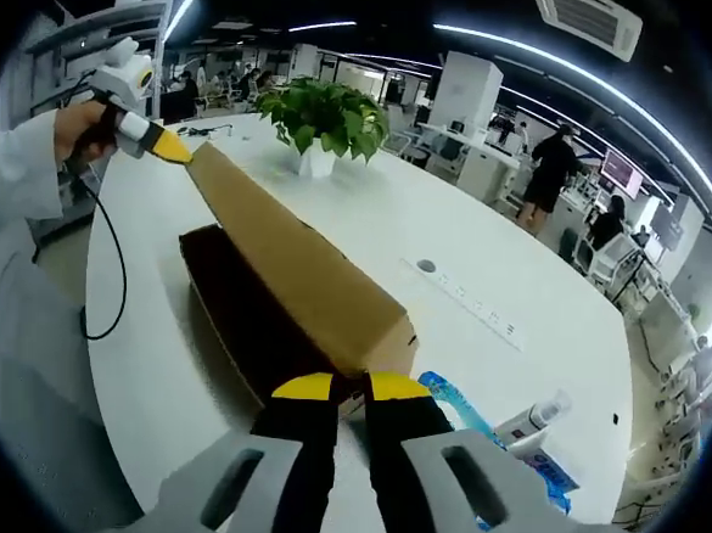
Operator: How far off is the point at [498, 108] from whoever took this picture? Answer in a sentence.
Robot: The scene depth at the point at [498, 108] is 4.72 m.
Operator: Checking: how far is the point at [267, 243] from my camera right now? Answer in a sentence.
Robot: The point at [267, 243] has a depth from the camera of 0.14 m.
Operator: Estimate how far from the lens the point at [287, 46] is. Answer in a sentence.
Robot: The point at [287, 46] has a depth from the camera of 4.68 m.
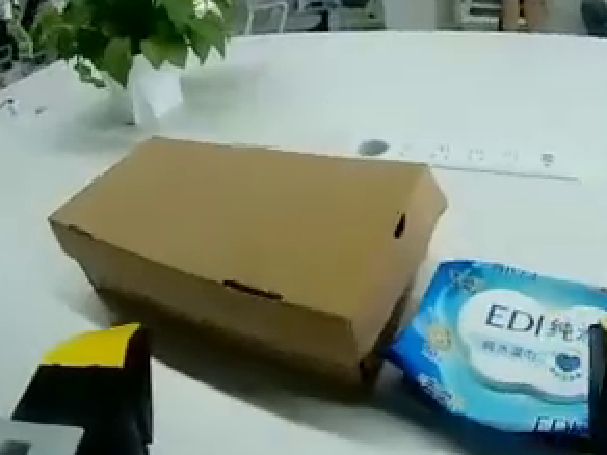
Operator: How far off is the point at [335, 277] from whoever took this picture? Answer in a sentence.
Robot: The scene depth at the point at [335, 277] is 0.24 m.
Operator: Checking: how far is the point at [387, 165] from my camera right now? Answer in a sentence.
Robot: The point at [387, 165] has a depth from the camera of 0.32 m.
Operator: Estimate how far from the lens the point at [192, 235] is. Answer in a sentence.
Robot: The point at [192, 235] has a depth from the camera of 0.30 m.
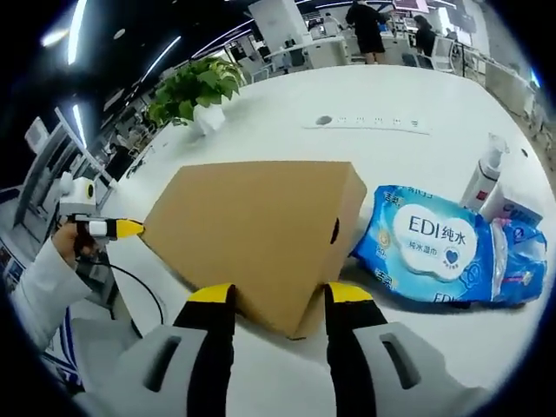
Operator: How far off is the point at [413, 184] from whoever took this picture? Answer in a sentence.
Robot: The scene depth at the point at [413, 184] is 0.21 m.
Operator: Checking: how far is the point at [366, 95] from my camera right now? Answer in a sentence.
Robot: The point at [366, 95] has a depth from the camera of 0.41 m.
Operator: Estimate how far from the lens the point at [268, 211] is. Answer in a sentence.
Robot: The point at [268, 211] has a depth from the camera of 0.15 m.
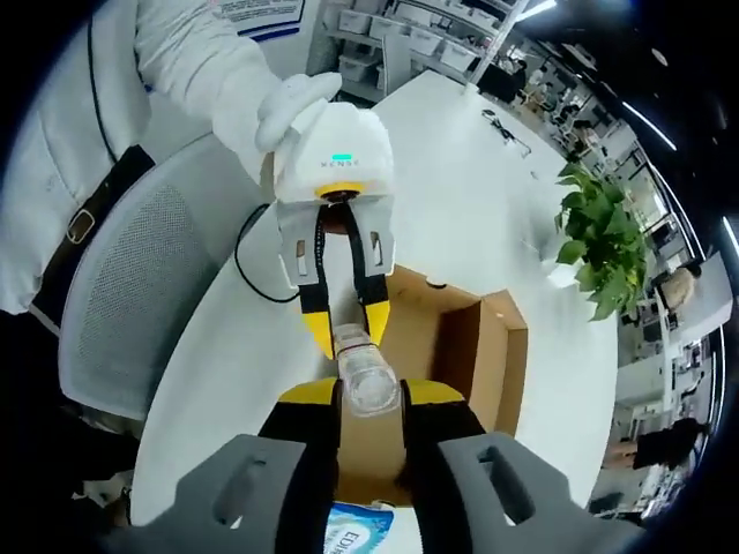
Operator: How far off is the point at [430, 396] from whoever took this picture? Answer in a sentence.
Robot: The scene depth at the point at [430, 396] is 0.09 m.
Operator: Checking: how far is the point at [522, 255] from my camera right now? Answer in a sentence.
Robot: The point at [522, 255] has a depth from the camera of 0.52 m.
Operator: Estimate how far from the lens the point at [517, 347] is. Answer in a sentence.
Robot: The point at [517, 347] has a depth from the camera of 0.36 m.
